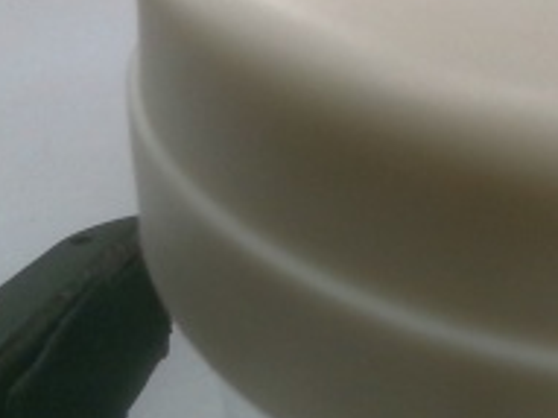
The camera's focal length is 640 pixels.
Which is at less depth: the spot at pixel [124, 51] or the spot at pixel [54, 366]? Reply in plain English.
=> Of the spot at pixel [124, 51] and the spot at pixel [54, 366], the lower depth value goes to the spot at pixel [54, 366].
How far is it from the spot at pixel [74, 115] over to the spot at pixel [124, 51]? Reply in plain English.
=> The segment joining the spot at pixel [74, 115] and the spot at pixel [124, 51] has a length of 5.7 cm.
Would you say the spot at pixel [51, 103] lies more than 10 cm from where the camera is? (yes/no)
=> Yes.
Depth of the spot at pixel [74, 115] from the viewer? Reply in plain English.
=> From the lens, the spot at pixel [74, 115] is about 25.8 cm away.
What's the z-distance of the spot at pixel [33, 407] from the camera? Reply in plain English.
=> The range from the camera to the spot at pixel [33, 407] is 6.9 cm.
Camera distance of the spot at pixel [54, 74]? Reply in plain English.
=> The spot at pixel [54, 74] sits 28.4 cm from the camera.
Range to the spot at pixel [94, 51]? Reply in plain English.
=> Along the camera's viewing axis, the spot at pixel [94, 51] is 30.2 cm out.
